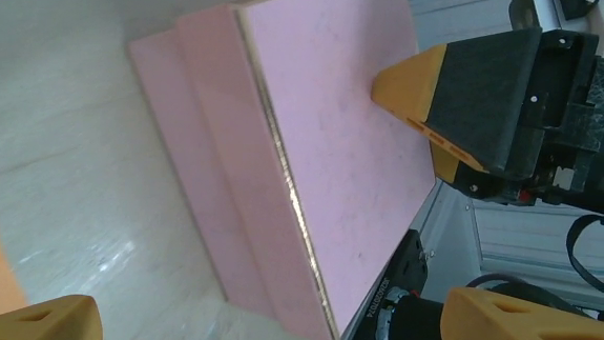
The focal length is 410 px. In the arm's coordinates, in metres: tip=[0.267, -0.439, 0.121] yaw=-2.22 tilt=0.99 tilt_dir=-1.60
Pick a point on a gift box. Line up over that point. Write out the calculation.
Gift box: at (331, 141)
Where the gripper would land: (62, 254)
Error right in the picture ≈ 0.077 m
Error up in the picture ≈ 0.046 m
Picture right, in the arm's axes = (cos(yaw), sin(yaw)) = (cos(-2.22), sin(-2.22)) = (-0.605, -0.797)
Picture up, in the arm's axes = (-sin(yaw), cos(yaw)) = (0.797, -0.605)
Move = error right × picture right + error up × picture up = 0.077 × (-0.605, -0.797) + 0.046 × (0.797, -0.605) = (-0.010, -0.089) m
Target = tip + move = (0.267, -0.439) + (-0.010, -0.089) = (0.257, -0.528) m
Distance to move = √((-0.010)² + (-0.089)²) = 0.090 m
Lined up to begin with (within 0.02 m)? 0.090 ≥ 0.02, so no
